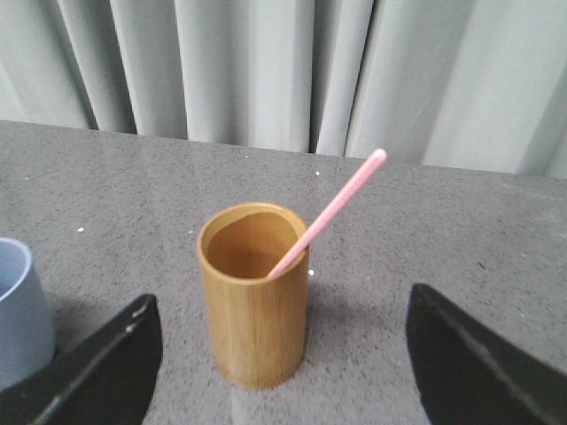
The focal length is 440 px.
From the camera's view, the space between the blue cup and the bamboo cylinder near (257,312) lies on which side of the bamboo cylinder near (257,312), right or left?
left

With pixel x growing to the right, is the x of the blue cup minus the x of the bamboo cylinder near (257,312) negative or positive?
negative

